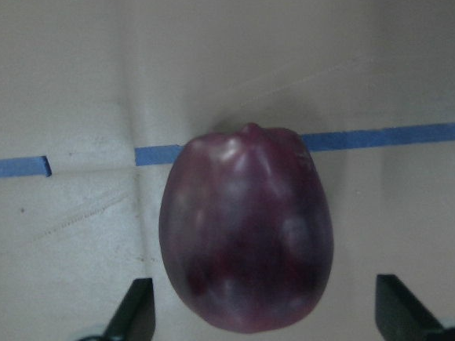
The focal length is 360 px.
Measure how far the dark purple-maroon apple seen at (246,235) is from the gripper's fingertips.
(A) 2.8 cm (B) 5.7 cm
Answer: A
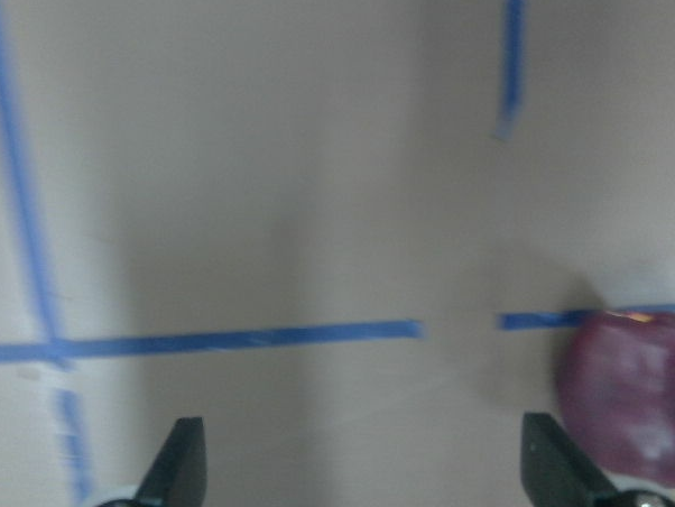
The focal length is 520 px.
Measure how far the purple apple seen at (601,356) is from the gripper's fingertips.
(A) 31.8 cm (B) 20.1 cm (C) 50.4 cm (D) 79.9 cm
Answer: B
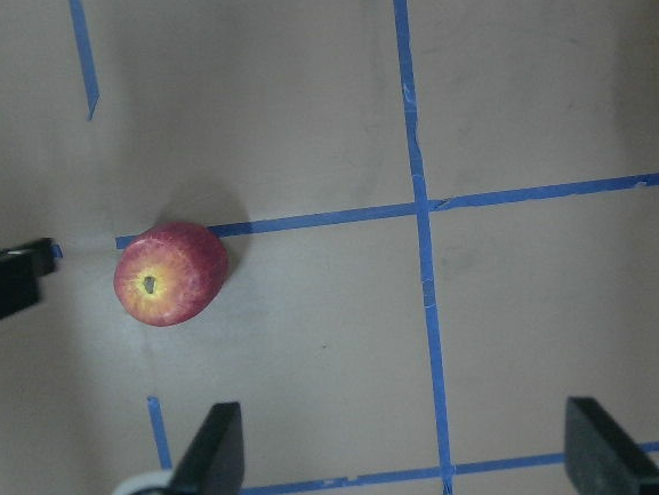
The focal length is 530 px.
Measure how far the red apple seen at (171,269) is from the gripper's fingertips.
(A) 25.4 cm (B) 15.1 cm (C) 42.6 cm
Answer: A
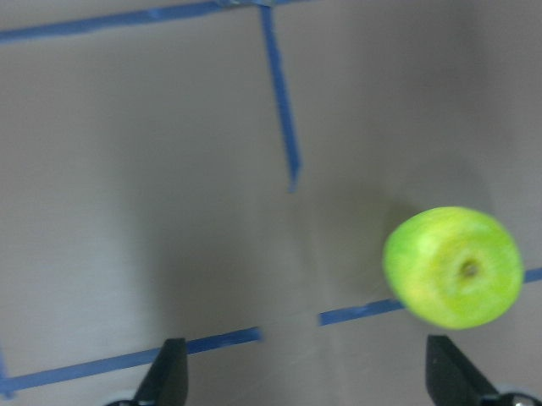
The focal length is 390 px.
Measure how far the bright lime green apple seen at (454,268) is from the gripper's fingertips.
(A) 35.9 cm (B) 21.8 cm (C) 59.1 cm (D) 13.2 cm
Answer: D
